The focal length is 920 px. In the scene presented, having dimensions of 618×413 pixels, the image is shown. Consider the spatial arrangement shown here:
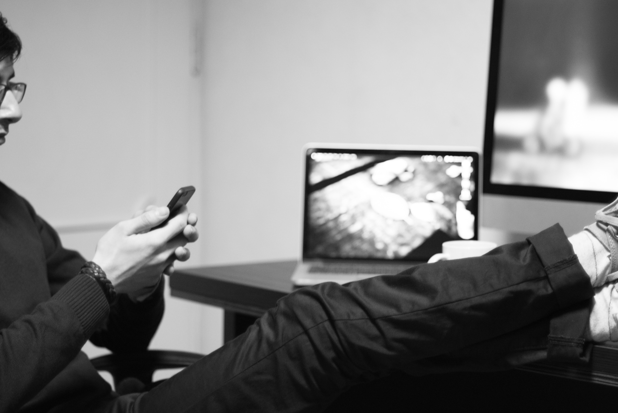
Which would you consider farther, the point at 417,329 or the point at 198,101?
the point at 198,101

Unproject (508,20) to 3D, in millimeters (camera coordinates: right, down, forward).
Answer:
(387, -361, 1773)

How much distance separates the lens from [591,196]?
5.47ft

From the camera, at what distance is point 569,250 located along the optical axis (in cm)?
120

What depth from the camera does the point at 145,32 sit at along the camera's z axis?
2698mm

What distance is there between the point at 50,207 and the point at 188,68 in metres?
0.63

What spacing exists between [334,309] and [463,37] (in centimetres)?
115

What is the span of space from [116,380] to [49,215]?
952mm

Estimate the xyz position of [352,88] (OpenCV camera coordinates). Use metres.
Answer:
(0.12, -0.32, 2.47)

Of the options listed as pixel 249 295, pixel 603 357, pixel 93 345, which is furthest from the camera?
pixel 93 345

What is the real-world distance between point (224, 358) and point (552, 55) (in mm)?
866

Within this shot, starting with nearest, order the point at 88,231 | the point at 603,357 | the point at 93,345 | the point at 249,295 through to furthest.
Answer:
1. the point at 603,357
2. the point at 249,295
3. the point at 93,345
4. the point at 88,231

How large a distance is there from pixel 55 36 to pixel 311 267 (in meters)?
1.14

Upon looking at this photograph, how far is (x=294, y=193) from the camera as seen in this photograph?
2.63 metres

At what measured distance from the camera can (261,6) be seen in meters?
2.66

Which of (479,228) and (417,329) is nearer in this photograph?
(417,329)

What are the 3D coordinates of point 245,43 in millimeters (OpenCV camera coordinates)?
(-186, -480, 2714)

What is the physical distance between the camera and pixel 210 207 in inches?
113

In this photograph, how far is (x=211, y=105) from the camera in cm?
284

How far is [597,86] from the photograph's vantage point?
1.66 metres

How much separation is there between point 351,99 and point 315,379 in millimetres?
1322

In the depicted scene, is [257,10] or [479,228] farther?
[257,10]

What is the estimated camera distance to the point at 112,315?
64.4 inches
